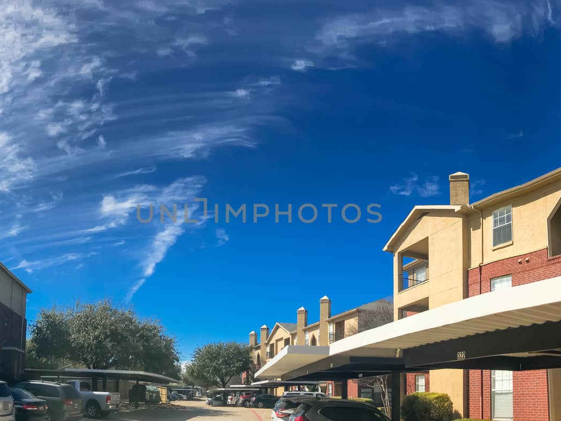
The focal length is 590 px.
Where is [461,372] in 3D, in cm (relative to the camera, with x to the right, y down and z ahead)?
(722, 648, 2402)

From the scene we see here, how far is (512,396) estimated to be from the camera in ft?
71.1

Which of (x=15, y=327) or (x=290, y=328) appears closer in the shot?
(x=15, y=327)

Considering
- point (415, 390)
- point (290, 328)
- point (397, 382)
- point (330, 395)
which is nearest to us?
point (397, 382)

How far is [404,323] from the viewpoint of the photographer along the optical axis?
12100 millimetres

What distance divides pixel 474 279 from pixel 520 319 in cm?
1456

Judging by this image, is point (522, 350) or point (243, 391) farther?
point (243, 391)

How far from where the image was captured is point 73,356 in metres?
43.7

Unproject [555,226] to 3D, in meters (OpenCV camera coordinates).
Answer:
(9.60, 0.55, 21.18)

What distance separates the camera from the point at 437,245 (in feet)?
86.8

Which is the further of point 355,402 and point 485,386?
point 485,386

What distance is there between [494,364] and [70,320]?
35253 millimetres

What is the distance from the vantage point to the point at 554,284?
8239mm

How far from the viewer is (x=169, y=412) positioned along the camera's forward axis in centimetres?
3784

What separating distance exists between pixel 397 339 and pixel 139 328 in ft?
115

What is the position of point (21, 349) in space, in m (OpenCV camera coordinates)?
(-19.65, 10.51, 44.23)

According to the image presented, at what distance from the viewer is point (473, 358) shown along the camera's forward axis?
12.1m

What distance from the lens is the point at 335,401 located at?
1272 cm

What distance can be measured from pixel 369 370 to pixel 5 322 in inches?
1215

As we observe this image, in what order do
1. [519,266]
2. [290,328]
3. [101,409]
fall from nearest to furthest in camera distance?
[519,266], [101,409], [290,328]

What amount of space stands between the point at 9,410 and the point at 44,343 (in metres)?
28.5

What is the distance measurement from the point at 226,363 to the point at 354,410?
6721cm

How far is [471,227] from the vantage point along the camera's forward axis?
24797 millimetres
